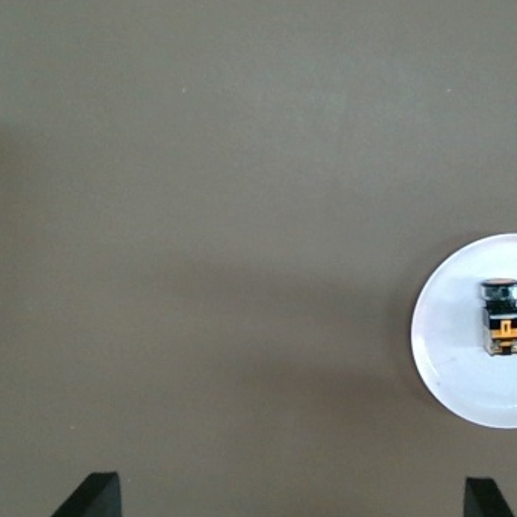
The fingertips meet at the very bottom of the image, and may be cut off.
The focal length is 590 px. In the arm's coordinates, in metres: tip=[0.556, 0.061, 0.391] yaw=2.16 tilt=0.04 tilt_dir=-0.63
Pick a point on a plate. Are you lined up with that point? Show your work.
Plate: at (495, 390)
Spot straight below the gripper: (338, 286)
Error right in the image ≈ 0.149 m
Error up in the image ≈ -0.101 m
Image right, in the arm's axes = (cos(yaw), sin(yaw)) = (cos(2.16), sin(2.16)) = (-0.556, 0.831)
Image up, in the arm's axes = (-sin(yaw), cos(yaw)) = (-0.831, -0.556)
Move = error right × image right + error up × image up = 0.149 × (-0.556, 0.831) + (-0.101) × (-0.831, -0.556) = (0.001, 0.180) m
Goal = tip + move = (0.556, 0.061) + (0.001, 0.180) = (0.557, 0.241) m
Distance to move = √(0.001² + 0.180²) = 0.180 m
Lined up (within 0.02 m)? 0.180 ≥ 0.02, so no
